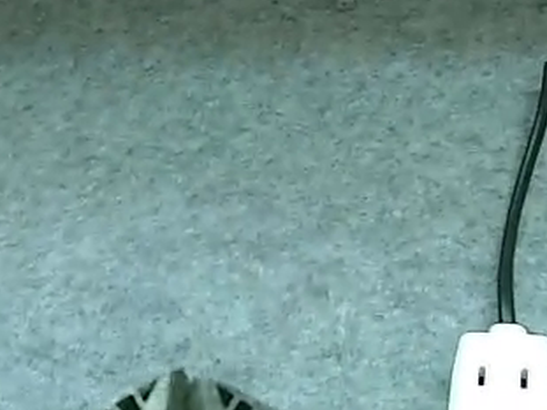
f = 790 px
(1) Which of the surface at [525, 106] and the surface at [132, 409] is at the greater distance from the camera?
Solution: The surface at [525, 106].
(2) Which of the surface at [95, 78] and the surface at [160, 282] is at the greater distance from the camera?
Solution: The surface at [95, 78].
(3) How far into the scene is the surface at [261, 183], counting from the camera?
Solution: 328 mm.
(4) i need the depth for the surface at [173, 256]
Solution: 311 mm.
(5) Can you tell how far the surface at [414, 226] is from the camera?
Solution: 296 mm.
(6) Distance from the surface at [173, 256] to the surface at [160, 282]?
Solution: 13 mm.
